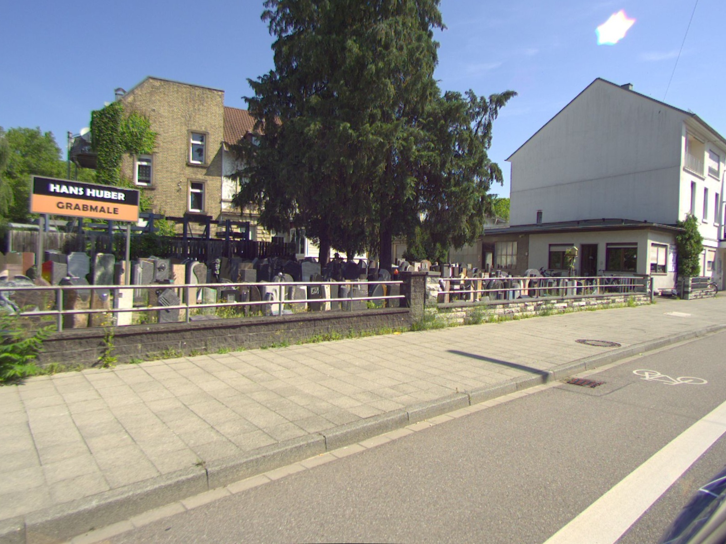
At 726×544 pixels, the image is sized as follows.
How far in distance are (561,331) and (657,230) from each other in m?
18.0

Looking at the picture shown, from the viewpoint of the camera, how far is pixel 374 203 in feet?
43.4

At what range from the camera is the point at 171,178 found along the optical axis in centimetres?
2833

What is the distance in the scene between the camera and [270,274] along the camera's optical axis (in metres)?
13.7

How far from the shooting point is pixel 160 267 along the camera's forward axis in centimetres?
1299

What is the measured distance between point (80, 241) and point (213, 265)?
617 centimetres

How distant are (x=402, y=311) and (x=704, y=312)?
13.3 m

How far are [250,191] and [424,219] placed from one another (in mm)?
6834

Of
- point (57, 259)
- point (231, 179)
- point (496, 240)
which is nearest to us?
point (57, 259)

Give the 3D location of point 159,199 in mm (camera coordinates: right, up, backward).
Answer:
(-12865, 4408, -28014)

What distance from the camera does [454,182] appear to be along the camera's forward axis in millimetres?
12924

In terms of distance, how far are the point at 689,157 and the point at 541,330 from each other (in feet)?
81.0

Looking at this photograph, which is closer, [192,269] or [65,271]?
[192,269]

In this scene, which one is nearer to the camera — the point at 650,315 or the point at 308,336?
the point at 308,336

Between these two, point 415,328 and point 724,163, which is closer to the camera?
point 415,328

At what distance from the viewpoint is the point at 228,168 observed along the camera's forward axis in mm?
18352

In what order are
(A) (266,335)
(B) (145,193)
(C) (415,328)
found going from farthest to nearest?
(B) (145,193) > (C) (415,328) > (A) (266,335)

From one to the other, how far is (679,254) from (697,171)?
6.04 m

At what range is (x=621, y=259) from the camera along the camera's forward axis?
24.0 meters

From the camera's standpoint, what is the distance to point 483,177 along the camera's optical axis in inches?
559

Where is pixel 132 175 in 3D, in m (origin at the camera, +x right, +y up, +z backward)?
(-14.42, 5.82, -27.69)

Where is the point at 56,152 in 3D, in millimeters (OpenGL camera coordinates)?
(-20532, 7706, -29563)

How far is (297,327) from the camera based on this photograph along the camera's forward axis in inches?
281
